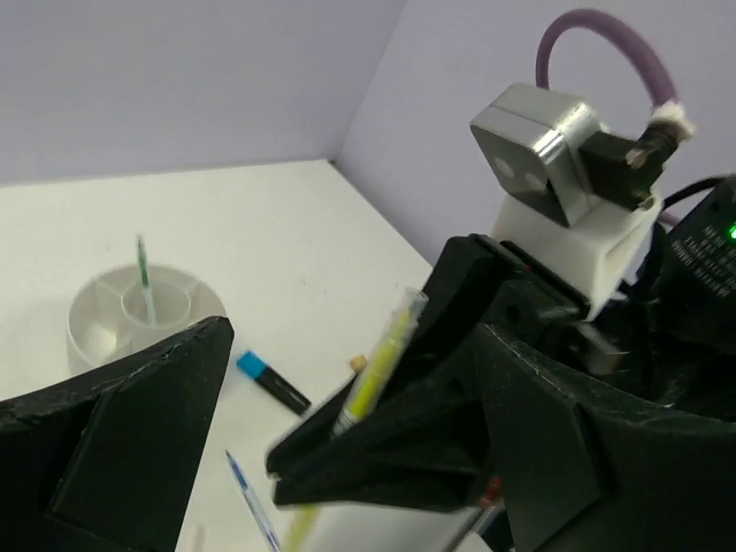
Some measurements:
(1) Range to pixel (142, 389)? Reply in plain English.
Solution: Roughly 95 mm.
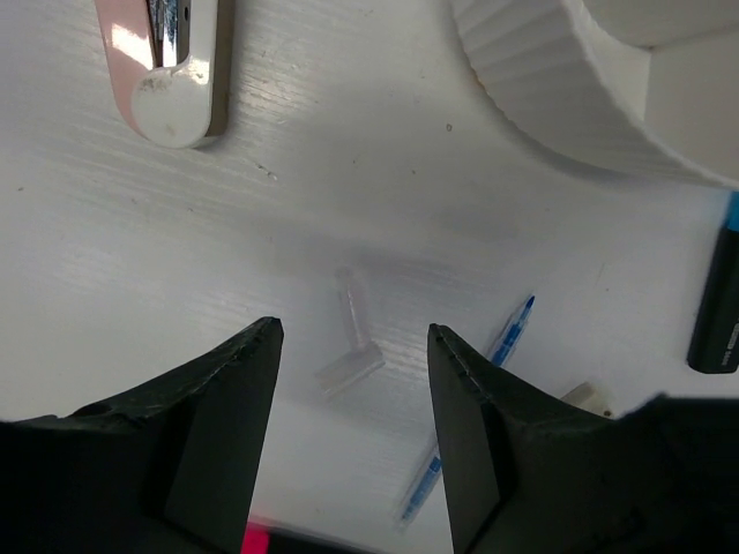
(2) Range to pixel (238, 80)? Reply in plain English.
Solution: Roughly 172 mm.
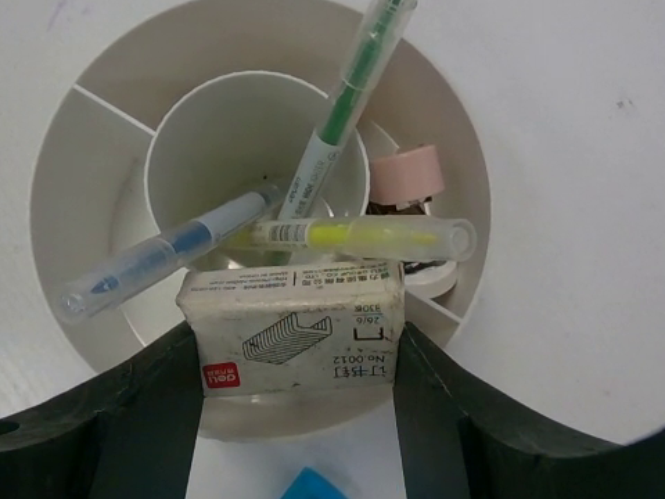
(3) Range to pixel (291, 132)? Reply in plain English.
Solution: Roughly 168 mm.
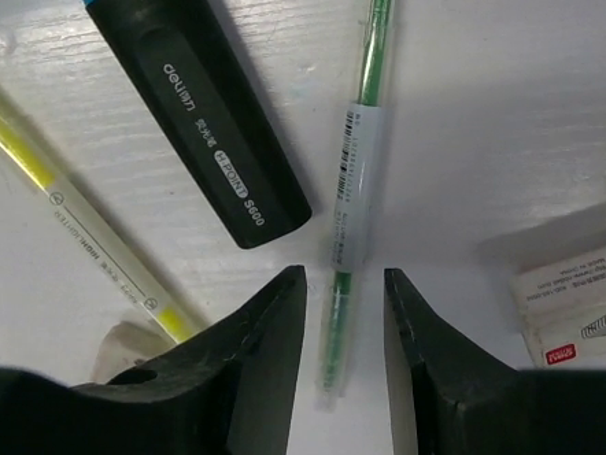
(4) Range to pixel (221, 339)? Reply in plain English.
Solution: Roughly 96 mm.
